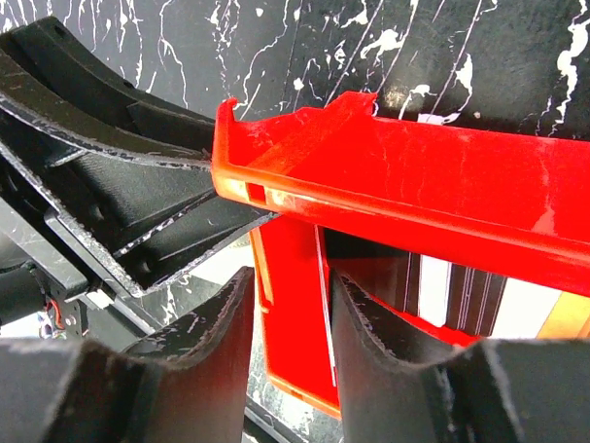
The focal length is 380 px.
**Estimate the depth separation of the point at [332, 34] relative to the point at [482, 238]. Use a full sentence.**
With the point at [482, 238] set to zero depth, the point at [332, 34] sits at 0.123 m.

**the point at [204, 403] vs the point at [402, 19], which is further away
Use a full sentence.**
Of the point at [204, 403] and the point at [402, 19], the one farther from the camera is the point at [402, 19].

**camera to the point at [61, 310] distance pls
Use a full sentence.**
The distance from the camera to the point at [61, 310] is 0.492 m.

**closer one? the point at [583, 123] / the point at [321, 274]
Use a full sentence.**
Depth-wise, of the point at [583, 123] and the point at [321, 274], the nearer is the point at [583, 123].

**Please determine how far apart the point at [583, 123] and the point at [482, 238] are. Use a full sentence.**
distance from the point at [583, 123] to the point at [482, 238] is roughly 0.115 m

